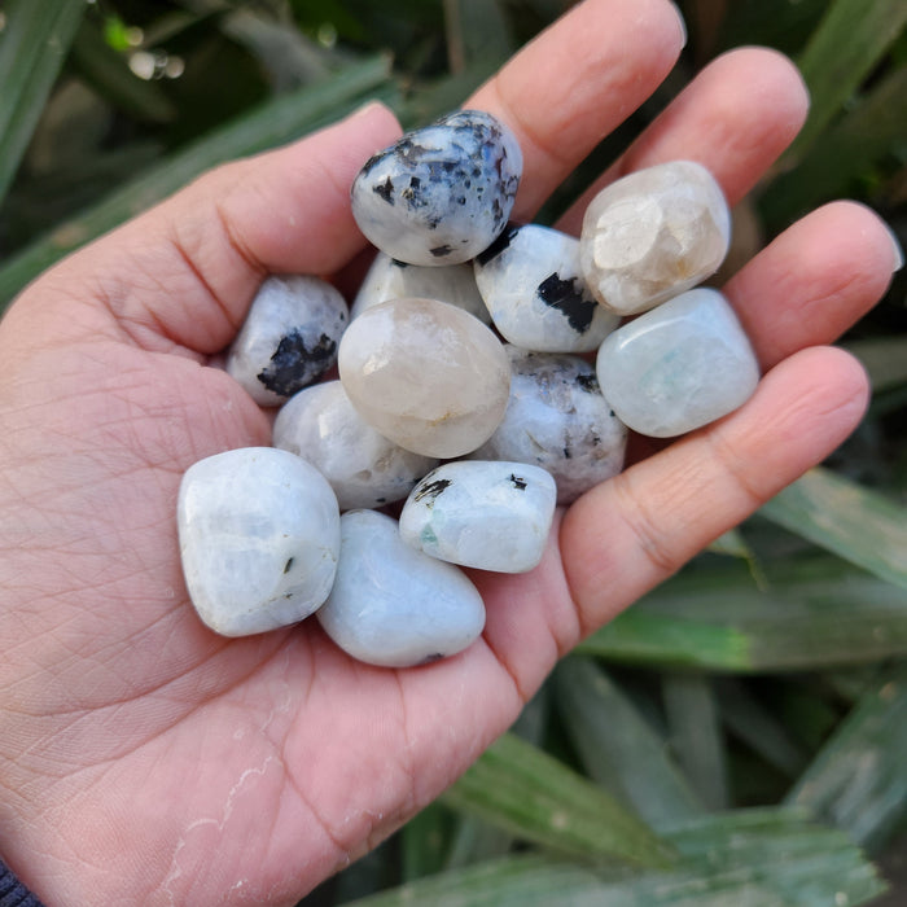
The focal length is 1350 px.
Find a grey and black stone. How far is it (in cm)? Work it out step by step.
Location: (439, 189)
Endpoints: (366, 236), (516, 141)
Size in pixels = sqrt((516 - 366)**2 + (236 - 141)**2) = 178 px
Real size ~ 2.9 cm
Distance = focal length * real size / size in pixels = 1350 * 2.9 / 178 = 22.0 cm
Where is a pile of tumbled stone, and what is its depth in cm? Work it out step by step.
Location: (455, 391)
Endpoints: (202, 617), (704, 170)
Size in pixels = sqrt((704 - 202)**2 + (617 - 170)**2) = 672 px
Real size ~ 11.1 cm
Distance = focal length * real size / size in pixels = 1350 * 11.1 / 672 = 22.3 cm
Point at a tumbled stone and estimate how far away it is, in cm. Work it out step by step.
Location: (257, 539)
Endpoints: (254, 447), (258, 632)
Size in pixels = sqrt((258 - 254)**2 + (632 - 447)**2) = 185 px
Real size ~ 2.9 cm
Distance = focal length * real size / size in pixels = 1350 * 2.9 / 185 = 21.2 cm
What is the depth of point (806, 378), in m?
0.224
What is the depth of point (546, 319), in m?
0.229
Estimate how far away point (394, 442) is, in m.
0.226
